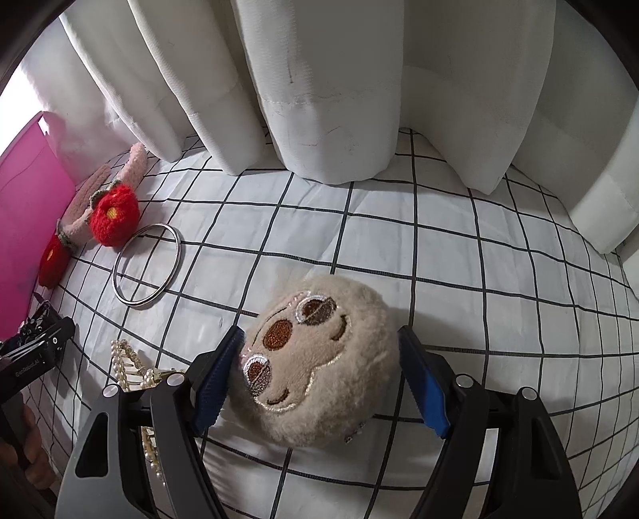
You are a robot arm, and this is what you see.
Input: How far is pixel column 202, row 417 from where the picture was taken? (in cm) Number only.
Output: 6.4
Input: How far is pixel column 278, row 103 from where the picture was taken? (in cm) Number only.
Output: 12.3
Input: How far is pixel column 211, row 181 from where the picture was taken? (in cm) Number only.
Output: 19.1
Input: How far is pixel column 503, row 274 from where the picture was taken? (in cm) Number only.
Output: 12.9
